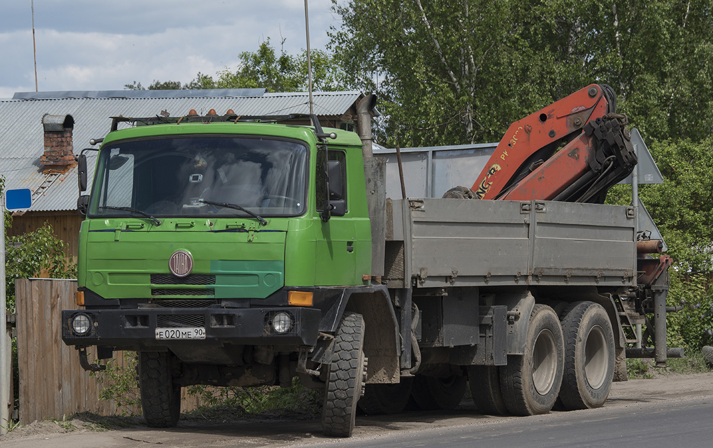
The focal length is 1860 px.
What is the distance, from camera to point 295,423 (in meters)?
19.2

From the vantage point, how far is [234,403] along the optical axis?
22.0 meters

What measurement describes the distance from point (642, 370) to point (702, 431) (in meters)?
14.1

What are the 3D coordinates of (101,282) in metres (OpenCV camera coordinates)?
(-2.09, 0.48, 15.24)

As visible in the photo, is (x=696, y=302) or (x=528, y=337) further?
(x=696, y=302)

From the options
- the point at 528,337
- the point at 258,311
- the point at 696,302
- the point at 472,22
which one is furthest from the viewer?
the point at 472,22

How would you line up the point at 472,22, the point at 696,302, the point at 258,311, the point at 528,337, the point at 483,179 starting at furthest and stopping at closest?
the point at 472,22, the point at 696,302, the point at 483,179, the point at 528,337, the point at 258,311

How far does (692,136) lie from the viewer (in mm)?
64312

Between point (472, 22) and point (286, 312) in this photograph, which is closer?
point (286, 312)

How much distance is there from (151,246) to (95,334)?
2.89 ft

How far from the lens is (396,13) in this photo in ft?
215

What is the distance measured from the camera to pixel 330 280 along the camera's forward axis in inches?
610

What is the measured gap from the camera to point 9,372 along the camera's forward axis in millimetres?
17844

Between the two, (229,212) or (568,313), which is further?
(568,313)

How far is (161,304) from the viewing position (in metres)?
15.1

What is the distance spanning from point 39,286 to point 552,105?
24.3ft

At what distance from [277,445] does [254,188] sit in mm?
2098

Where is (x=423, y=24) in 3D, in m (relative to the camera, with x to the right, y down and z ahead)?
(2.26, -6.75, 62.94)

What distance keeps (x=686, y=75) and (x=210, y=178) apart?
50.0 meters

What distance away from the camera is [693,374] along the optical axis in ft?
96.4

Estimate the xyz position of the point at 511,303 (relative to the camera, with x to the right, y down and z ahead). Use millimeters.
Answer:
(1662, 855, 19984)

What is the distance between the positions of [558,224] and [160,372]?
563 centimetres

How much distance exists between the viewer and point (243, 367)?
16.7 meters
